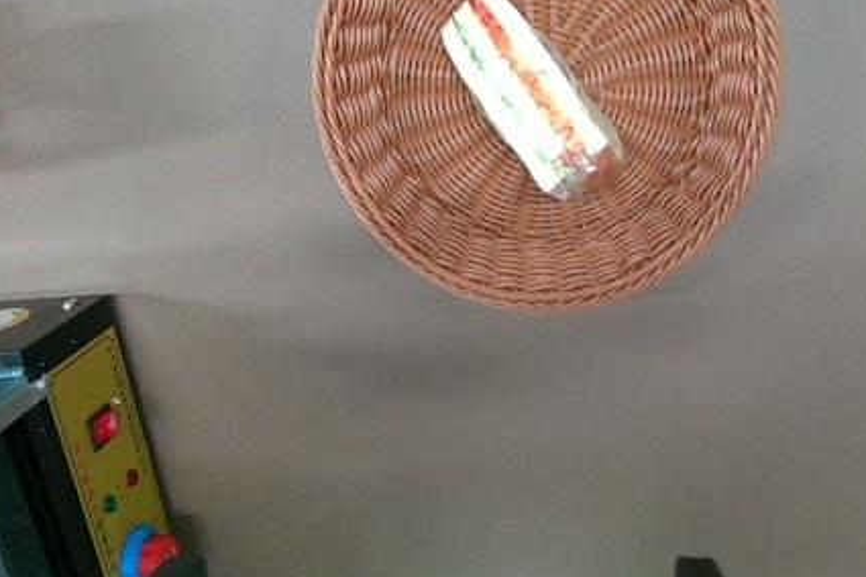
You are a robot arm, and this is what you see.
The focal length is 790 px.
Operator: The sandwich won't move. To reach it, does the basket at <384, 206> go up or down in the image?
Robot: up
Operator: From the camera's view, to reach the sandwich, which way must the basket at <384, 206> travel horizontally?
Robot: right
